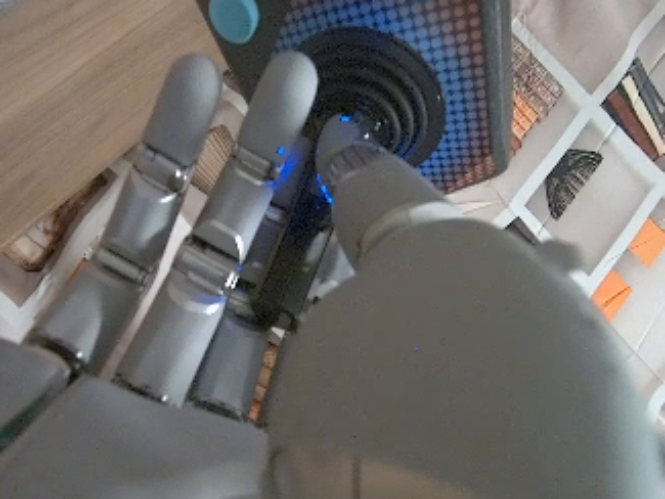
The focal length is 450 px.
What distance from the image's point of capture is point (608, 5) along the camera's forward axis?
755 mm

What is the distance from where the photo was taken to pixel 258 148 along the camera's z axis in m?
0.126

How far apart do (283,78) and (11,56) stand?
0.252 m

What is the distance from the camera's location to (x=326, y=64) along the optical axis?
0.514 feet

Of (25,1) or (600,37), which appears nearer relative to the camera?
(25,1)

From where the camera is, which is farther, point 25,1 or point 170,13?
point 170,13

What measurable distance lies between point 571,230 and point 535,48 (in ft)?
0.770

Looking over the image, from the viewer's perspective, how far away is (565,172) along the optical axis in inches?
26.94

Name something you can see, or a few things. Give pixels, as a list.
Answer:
- speaker (377,21)

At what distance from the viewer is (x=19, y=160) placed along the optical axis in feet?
1.151

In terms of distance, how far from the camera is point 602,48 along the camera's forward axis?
73.8cm

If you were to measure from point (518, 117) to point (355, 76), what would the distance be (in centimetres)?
57.8

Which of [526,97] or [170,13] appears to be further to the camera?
[526,97]

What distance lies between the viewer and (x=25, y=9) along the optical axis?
260 mm

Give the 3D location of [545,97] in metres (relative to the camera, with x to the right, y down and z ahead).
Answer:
(0.273, -0.183, 0.697)

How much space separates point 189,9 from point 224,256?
35.7 cm

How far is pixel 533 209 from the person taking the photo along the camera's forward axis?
656 mm

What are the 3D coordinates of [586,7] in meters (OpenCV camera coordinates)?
(0.337, -0.303, 0.744)
